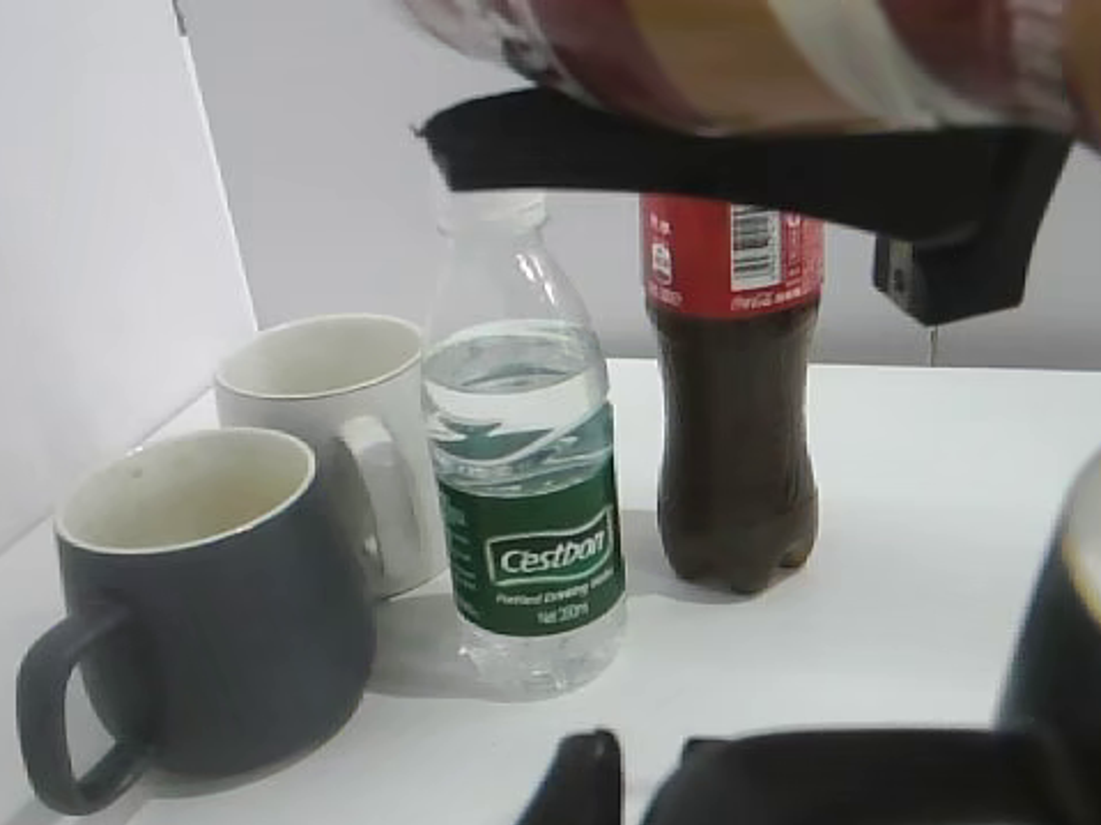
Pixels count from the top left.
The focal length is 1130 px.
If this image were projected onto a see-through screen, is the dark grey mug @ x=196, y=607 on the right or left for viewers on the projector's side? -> left
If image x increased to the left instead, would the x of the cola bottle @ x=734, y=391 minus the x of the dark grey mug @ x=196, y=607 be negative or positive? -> negative
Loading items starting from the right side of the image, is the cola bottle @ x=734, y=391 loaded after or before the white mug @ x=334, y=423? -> before
